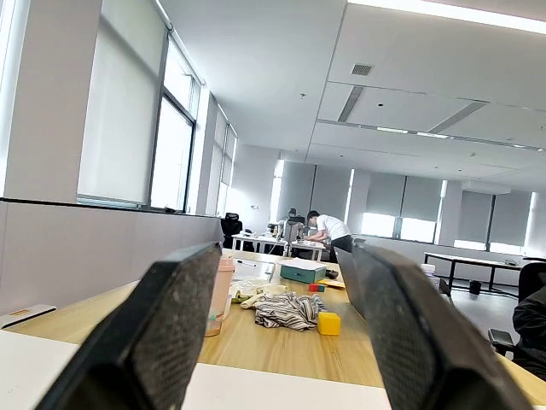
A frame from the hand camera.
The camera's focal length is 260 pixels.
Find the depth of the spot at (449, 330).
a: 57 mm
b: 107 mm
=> a
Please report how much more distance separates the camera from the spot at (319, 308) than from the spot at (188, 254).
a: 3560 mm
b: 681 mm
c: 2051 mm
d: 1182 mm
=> b
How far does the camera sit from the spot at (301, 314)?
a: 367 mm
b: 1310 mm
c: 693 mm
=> c
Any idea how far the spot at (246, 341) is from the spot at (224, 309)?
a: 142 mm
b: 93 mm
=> b
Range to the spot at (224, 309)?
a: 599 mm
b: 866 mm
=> a
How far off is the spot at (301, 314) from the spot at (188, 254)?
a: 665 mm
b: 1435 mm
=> a
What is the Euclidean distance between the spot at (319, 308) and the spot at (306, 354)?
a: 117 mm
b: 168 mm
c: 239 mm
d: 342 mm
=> c
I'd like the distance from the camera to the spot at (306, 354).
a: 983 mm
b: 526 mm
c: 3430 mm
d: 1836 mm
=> b
